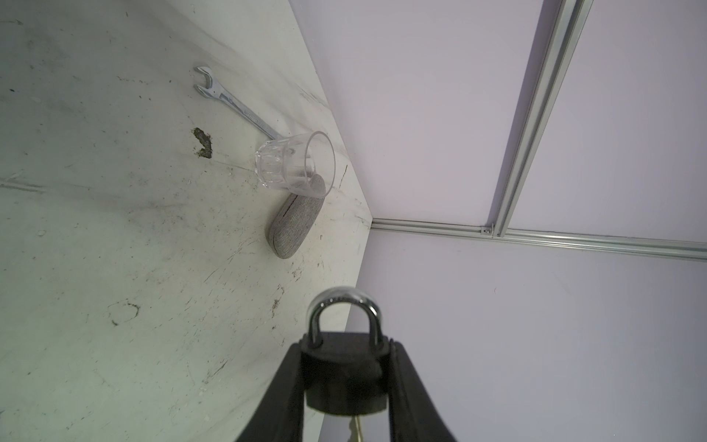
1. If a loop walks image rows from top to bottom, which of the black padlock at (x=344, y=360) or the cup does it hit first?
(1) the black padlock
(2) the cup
(2) the cup
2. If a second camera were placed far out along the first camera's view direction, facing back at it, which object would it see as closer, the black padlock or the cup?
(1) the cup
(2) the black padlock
(1) the cup
